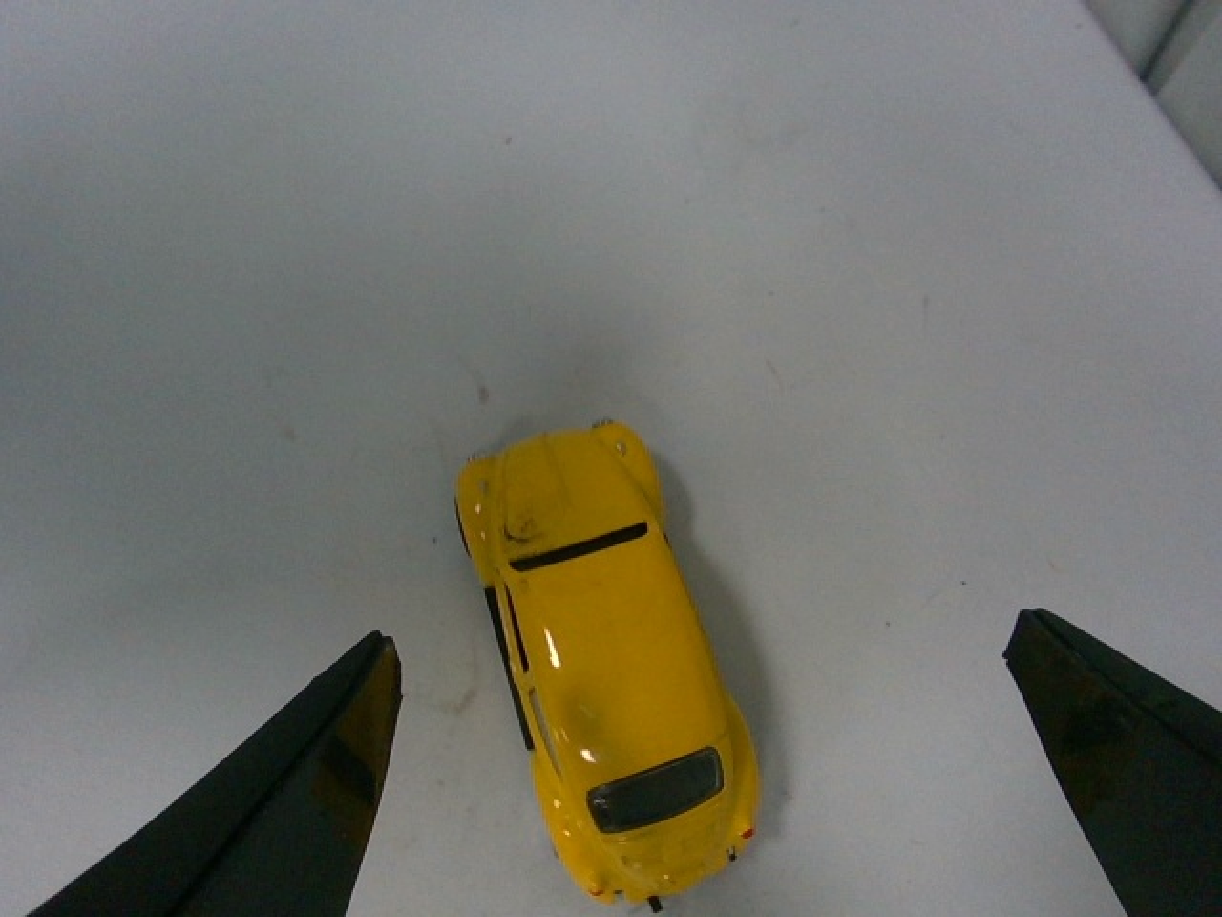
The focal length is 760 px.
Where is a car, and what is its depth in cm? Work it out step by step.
Location: (634, 726)
Edge pixels: (512, 697), (706, 641)
Size in the image = √((706 - 512)² + (697 - 641)²) = 202 px
Actual size ≈ 4.4 cm
Distance from the camera = focal length × actual size / size in the image = 760 × 4.4 / 202 = 16.6 cm
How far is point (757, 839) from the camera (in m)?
0.174
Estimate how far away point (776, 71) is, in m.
0.286
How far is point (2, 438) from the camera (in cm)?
20.7
